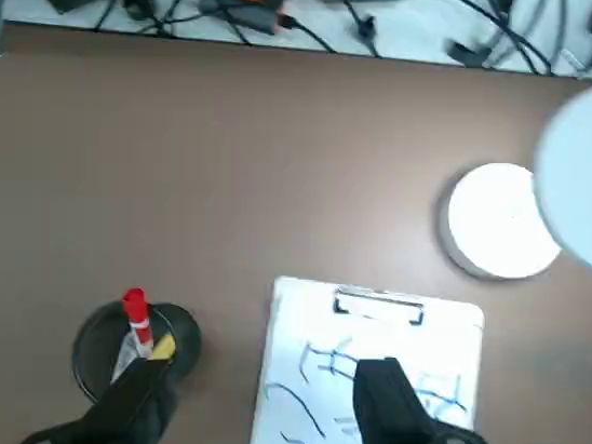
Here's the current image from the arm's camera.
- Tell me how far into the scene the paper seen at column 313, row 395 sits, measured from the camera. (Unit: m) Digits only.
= 0.420
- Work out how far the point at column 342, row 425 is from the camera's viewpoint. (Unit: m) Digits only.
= 0.415
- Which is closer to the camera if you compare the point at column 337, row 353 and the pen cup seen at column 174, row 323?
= pen cup seen at column 174, row 323
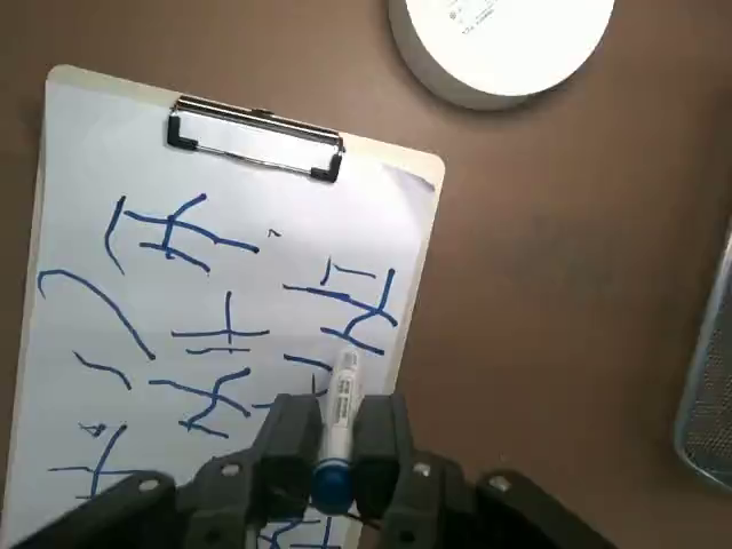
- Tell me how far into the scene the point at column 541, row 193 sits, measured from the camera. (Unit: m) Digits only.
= 0.282
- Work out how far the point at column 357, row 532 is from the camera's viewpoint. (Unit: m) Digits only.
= 0.305
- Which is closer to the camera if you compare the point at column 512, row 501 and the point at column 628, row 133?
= point at column 512, row 501
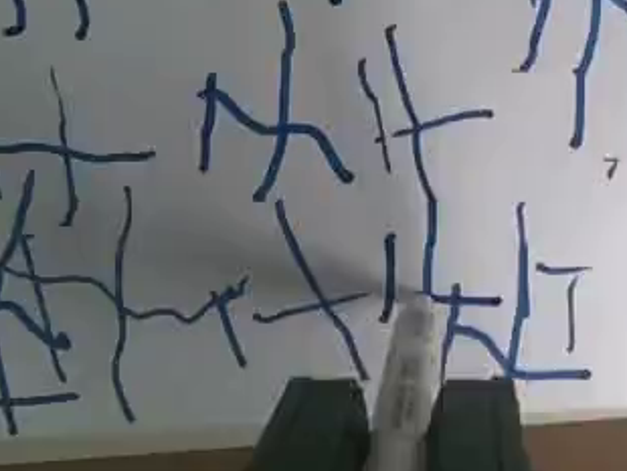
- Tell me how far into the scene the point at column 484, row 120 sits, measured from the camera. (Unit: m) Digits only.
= 0.244
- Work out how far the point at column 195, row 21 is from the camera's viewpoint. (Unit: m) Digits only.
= 0.244
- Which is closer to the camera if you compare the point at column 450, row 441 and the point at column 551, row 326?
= point at column 450, row 441
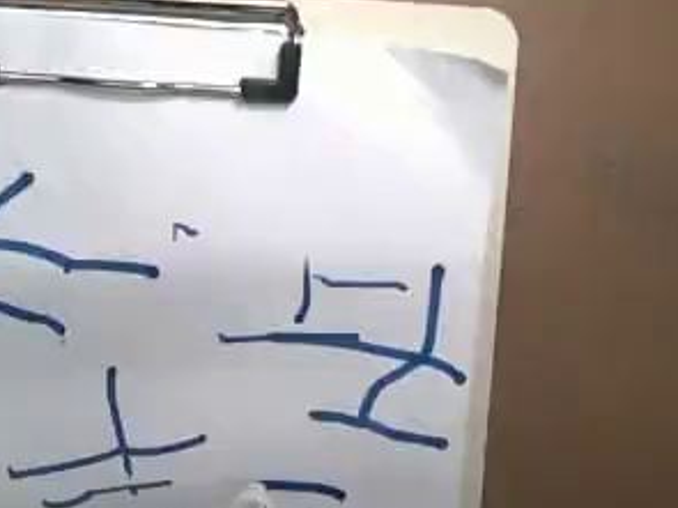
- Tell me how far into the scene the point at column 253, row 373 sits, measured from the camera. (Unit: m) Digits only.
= 0.255
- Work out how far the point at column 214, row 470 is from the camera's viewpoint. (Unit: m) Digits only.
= 0.255
